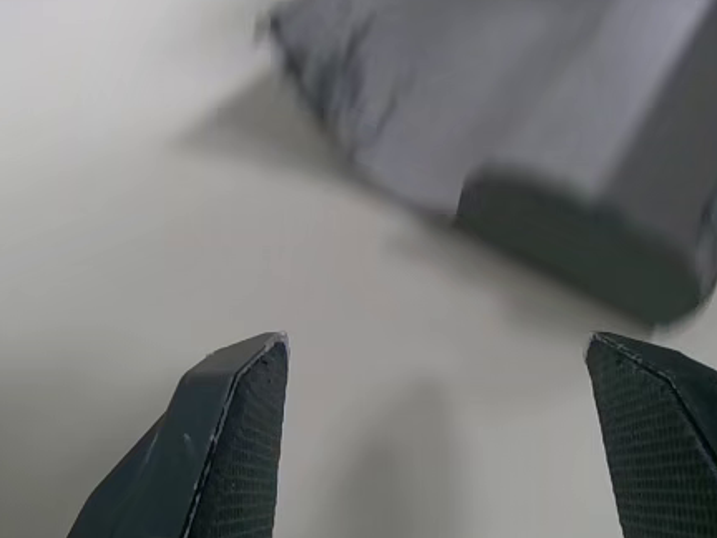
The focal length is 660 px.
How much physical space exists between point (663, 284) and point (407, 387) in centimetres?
5.8

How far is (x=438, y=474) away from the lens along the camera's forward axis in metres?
0.126

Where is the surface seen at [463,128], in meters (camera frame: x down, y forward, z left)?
(-0.040, 0.186, -0.030)

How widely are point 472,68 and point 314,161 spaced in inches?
2.33

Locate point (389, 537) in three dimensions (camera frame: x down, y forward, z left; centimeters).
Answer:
(4.9, 11.8, -0.6)

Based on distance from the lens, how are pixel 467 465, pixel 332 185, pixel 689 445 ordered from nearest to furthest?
pixel 689 445
pixel 467 465
pixel 332 185

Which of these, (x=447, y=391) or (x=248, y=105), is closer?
(x=447, y=391)

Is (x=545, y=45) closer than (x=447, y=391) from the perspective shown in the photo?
No

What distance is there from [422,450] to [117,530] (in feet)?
0.259

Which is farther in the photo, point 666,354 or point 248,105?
point 248,105

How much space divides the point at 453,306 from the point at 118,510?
0.102 metres

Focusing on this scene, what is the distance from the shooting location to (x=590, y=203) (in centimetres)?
13.3

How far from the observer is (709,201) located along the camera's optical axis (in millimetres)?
138

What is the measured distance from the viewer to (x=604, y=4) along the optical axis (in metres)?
0.215

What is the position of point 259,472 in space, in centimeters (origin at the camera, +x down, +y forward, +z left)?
(2.5, 8.0, 1.2)

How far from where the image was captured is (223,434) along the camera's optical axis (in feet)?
0.227

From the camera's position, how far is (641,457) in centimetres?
8.1

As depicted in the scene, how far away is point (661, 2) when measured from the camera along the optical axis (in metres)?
0.208

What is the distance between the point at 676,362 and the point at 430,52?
0.144 metres

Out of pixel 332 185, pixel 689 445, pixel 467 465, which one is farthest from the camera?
pixel 332 185

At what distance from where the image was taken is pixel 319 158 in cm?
18.1

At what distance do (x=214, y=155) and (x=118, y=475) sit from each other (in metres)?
0.127

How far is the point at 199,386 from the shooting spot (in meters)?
0.076
